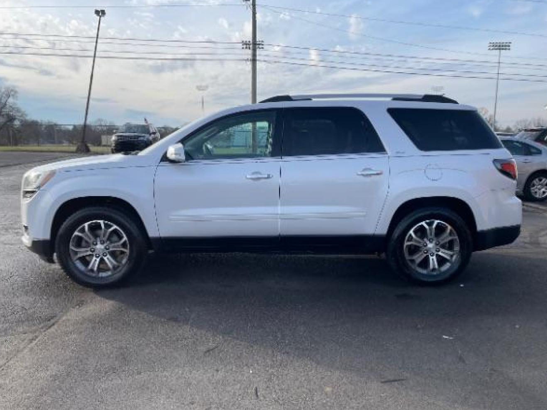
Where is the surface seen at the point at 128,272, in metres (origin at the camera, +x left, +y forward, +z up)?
(1.51, 5.04, -0.70)

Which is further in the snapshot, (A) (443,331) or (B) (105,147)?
(B) (105,147)

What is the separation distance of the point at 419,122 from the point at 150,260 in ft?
12.0

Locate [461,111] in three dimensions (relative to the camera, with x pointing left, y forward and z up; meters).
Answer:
(-2.06, 5.25, 1.03)

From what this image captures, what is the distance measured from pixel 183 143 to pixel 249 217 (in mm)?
1032

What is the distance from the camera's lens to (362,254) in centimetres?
575

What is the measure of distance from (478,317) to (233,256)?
3155 millimetres

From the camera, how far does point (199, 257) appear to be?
6.29m

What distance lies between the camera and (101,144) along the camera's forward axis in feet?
147

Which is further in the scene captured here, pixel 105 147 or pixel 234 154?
pixel 105 147

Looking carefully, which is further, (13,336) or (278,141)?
(278,141)

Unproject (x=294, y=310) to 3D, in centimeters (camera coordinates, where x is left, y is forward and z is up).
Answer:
(-20, 447, -98)

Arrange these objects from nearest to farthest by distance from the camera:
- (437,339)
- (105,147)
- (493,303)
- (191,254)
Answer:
(437,339) → (493,303) → (191,254) → (105,147)

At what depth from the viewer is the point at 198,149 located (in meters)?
5.01

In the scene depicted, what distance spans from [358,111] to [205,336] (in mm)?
2813

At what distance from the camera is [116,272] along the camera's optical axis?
506 centimetres

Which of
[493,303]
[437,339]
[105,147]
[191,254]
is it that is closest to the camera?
[437,339]

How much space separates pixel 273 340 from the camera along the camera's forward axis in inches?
151

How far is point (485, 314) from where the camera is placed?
4.38 metres

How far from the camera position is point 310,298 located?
4.78m

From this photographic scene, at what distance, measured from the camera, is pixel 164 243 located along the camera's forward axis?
16.5 feet

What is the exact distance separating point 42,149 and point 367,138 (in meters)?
42.5

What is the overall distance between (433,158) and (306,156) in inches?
52.4
